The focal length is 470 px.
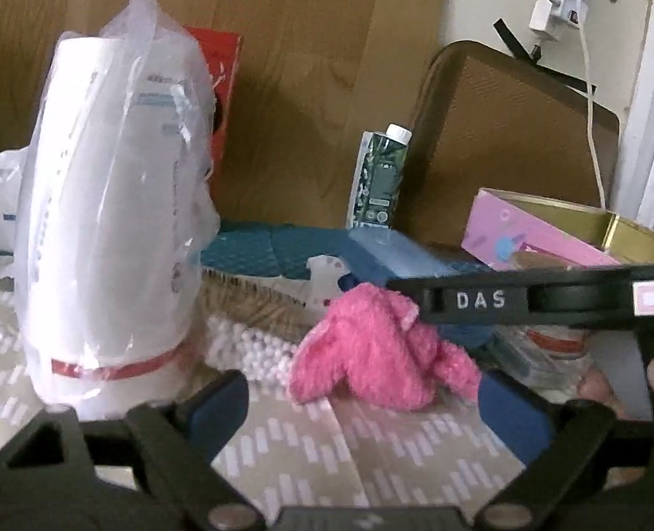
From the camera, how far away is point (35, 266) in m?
0.157

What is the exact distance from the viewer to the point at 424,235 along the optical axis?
57.4cm

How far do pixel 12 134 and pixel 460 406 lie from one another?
0.523 m

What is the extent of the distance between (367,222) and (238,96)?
0.200 m

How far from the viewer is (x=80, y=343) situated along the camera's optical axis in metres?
0.160

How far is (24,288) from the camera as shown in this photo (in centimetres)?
16.3

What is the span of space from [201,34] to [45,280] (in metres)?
0.278

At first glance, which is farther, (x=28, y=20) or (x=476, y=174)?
(x=476, y=174)

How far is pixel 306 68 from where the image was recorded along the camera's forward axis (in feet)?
1.595

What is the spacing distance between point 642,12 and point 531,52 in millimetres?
288

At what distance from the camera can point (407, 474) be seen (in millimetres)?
179

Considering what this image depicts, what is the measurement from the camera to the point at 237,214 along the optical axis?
529mm

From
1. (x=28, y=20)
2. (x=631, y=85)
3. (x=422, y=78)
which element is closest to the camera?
(x=28, y=20)

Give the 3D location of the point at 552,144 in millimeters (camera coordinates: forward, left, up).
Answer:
(569, -307, 169)

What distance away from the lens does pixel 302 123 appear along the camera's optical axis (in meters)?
0.512

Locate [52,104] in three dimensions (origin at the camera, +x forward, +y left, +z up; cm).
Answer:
(14.4, 10.4, 5.9)

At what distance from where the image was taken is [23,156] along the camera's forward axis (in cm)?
28.3

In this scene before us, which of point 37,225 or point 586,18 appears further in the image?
point 586,18

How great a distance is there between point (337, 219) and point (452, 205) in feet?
0.482

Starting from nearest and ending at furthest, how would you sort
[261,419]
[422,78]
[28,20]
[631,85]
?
1. [261,419]
2. [28,20]
3. [422,78]
4. [631,85]

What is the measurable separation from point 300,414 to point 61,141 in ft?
0.502

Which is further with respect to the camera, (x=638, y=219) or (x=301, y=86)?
(x=638, y=219)

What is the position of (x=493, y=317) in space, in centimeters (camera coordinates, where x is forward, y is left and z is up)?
(17.6, -6.6, -2.1)
